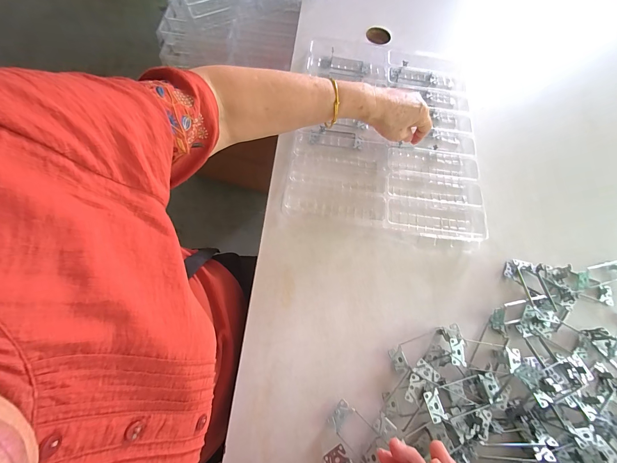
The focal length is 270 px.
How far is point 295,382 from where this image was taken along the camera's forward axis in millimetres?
373

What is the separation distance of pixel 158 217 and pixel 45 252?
0.09 m

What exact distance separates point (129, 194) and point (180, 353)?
0.462 ft

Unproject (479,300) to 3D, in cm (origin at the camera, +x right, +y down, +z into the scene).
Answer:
(27.0, 10.9, 43.4)

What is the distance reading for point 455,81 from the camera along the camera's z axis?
58.2 centimetres

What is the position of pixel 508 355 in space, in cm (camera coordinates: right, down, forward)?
(27.9, 17.4, 38.4)

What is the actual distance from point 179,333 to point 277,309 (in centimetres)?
19.0

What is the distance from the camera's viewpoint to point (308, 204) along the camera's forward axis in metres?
0.47

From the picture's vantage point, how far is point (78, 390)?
0.18m

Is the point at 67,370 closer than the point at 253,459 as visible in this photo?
Yes

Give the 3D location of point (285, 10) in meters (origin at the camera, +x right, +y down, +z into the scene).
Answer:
(-0.058, -0.549, 0.684)

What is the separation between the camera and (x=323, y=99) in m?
0.37

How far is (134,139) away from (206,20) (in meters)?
0.62

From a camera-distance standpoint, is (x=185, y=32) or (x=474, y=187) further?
(x=185, y=32)

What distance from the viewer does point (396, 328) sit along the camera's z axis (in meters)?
0.41

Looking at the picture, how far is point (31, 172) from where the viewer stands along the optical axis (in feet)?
0.54

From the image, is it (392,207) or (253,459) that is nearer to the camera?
(253,459)

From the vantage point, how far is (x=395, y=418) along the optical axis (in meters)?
0.36

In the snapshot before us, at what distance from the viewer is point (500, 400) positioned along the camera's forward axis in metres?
0.35

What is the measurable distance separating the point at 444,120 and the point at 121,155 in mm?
570

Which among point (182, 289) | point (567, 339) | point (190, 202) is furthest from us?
point (190, 202)

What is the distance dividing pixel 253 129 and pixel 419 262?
12.97 inches

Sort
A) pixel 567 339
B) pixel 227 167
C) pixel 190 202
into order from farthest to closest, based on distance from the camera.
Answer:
pixel 190 202
pixel 227 167
pixel 567 339
